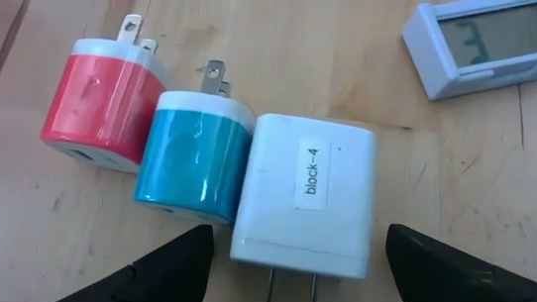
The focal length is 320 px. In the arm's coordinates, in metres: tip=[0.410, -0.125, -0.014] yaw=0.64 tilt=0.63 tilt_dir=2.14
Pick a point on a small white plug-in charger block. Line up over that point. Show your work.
Small white plug-in charger block: at (303, 226)
Spot straight below the gripper: (302, 237)
Offset right in the picture ≈ -0.004 m
Offset up in the picture ≈ 0.000 m
Picture right, in the arm's axes = (cos(yaw), sin(yaw)) = (cos(0.64), sin(0.64)) = (0.802, 0.597)
Picture up, in the arm's axes = (-sin(yaw), cos(yaw)) = (-0.597, 0.802)
Move = offset right × picture right + offset up × picture up = -0.004 × (0.802, 0.597) + 0.000 × (-0.597, 0.802) = (-0.003, -0.002) m
Target = tip + move = (0.410, -0.125) + (-0.003, -0.002) = (0.407, -0.127) m
Length of the move = √((-0.003)² + (-0.002)²) = 0.004 m
Lined up before moving (within 0.02 m)? 0.004 < 0.02, so yes
